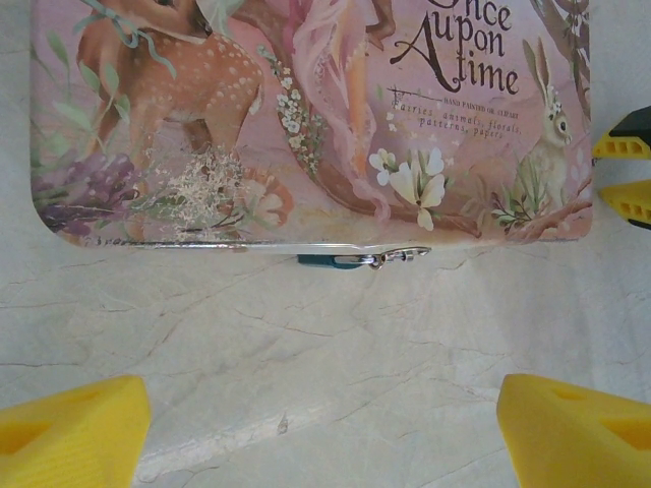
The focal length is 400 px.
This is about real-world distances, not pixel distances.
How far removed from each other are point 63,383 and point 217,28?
154mm

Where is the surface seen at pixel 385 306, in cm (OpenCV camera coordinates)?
(4.1, 3.8, 24.9)

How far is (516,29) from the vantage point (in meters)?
0.181

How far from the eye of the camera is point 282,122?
4.88 inches

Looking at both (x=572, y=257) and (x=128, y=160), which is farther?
(x=572, y=257)

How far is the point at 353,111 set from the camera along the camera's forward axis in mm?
138

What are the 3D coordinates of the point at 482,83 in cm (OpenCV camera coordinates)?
(7.0, -6.9, 17.0)

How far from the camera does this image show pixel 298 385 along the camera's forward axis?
22.0cm

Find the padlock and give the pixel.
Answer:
(333,260)

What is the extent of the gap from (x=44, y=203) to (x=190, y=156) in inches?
1.45

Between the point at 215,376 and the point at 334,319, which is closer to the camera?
the point at 215,376

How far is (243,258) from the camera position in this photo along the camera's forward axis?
8.10 inches

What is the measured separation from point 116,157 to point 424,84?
0.114m

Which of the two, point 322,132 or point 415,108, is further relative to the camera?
point 415,108

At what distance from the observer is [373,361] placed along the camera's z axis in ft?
0.802

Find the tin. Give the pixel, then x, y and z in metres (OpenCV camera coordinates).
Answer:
(306,122), at (-0.004, -0.040, 0.128)

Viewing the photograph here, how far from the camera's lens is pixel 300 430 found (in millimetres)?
220

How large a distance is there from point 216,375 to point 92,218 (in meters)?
0.124

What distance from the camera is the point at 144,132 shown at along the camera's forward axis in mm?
104
